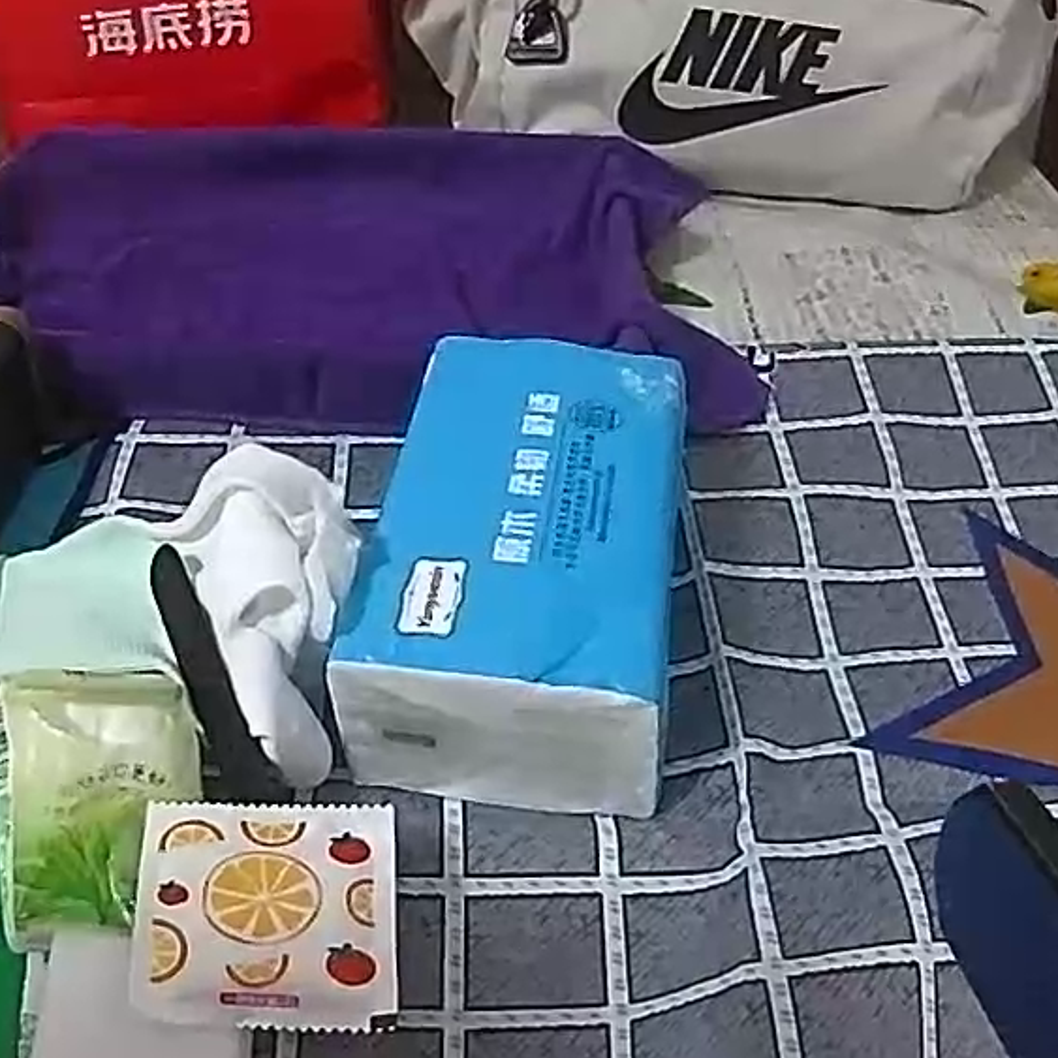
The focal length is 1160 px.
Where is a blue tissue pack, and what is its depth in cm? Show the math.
Location: (519, 566)
Edges: (362, 560), (671, 585)
Size in the image = √((671 - 362)² + (585 - 560)²) = 310 px
Actual size ≈ 8.5 cm
Distance = focal length × actual size / size in the image = 1160 × 8.5 / 310 = 31.8 cm
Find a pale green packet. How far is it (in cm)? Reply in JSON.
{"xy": [96, 801], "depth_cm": 28.1}
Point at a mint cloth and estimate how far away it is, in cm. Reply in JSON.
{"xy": [77, 613], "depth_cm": 33.8}
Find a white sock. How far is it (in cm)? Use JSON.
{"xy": [275, 547], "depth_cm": 31.8}
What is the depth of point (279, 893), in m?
0.267
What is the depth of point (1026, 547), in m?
0.391
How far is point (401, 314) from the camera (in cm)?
50.8
